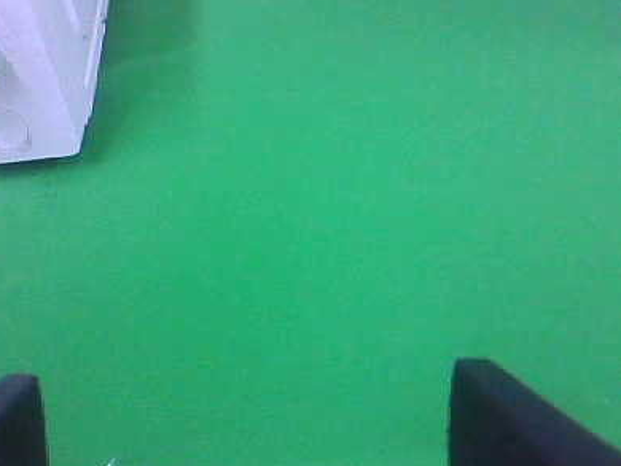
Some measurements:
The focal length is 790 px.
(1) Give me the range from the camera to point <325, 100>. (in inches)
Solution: 22.0
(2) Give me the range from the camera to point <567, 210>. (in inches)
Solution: 18.9
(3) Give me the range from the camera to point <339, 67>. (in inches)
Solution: 23.0
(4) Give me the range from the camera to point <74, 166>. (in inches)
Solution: 20.8
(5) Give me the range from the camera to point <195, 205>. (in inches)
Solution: 19.5
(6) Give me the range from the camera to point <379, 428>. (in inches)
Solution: 15.3
